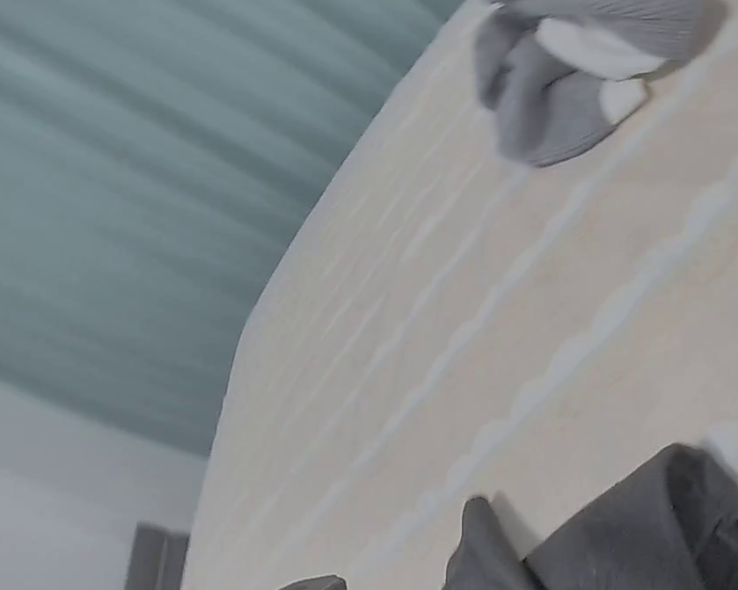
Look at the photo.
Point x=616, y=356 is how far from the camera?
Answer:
~15.6 centimeters.
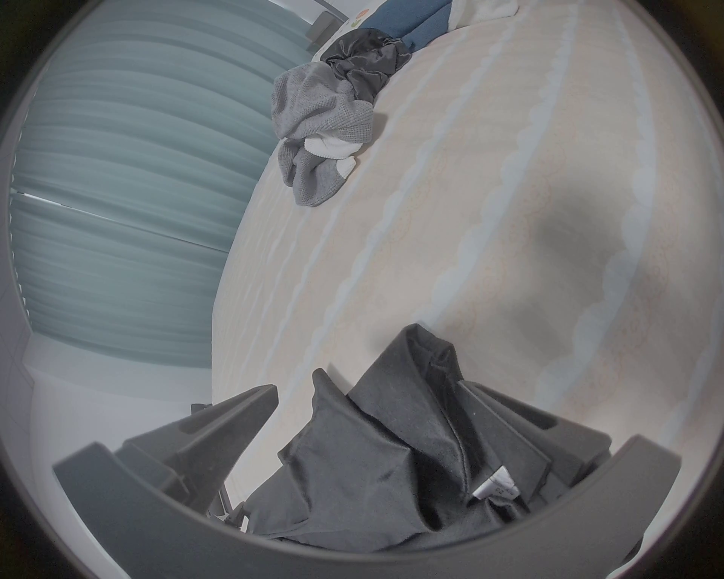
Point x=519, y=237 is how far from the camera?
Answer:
~8.6 centimeters.
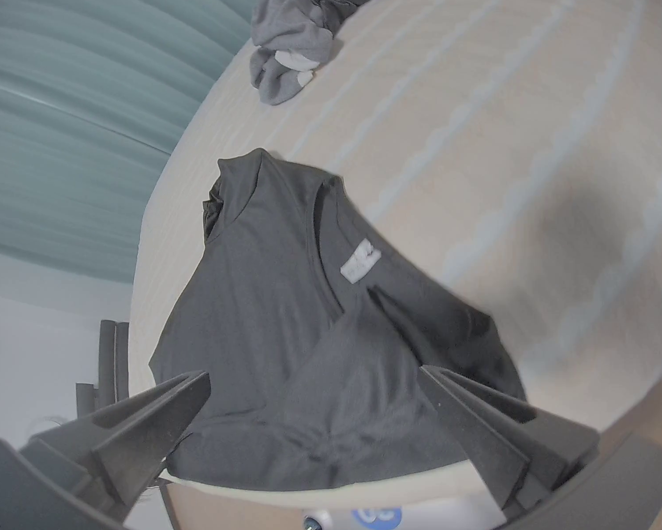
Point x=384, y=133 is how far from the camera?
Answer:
~19.3 centimeters.
